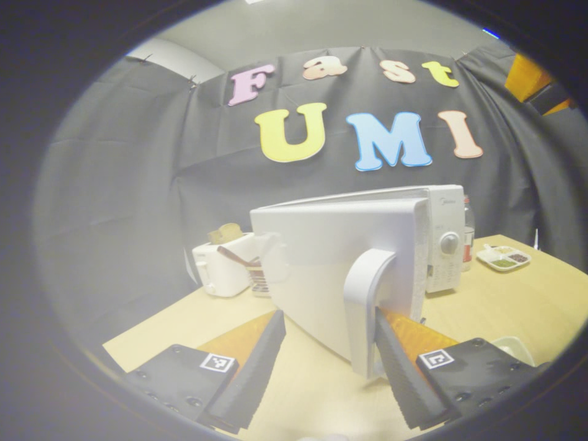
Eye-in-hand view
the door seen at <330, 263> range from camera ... 17.5 cm
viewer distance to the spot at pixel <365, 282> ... 10.8 cm
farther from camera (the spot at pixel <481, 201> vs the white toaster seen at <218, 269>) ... the spot at pixel <481, 201>
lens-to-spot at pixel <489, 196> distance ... 56.9 cm
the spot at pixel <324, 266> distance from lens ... 18.4 cm
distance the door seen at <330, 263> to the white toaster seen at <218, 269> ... 42.6 cm
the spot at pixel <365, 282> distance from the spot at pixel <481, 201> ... 95.7 cm
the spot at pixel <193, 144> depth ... 89.1 cm
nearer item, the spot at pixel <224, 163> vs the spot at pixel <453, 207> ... the spot at pixel <453, 207>
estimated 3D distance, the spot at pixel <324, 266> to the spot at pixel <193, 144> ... 105.6 cm
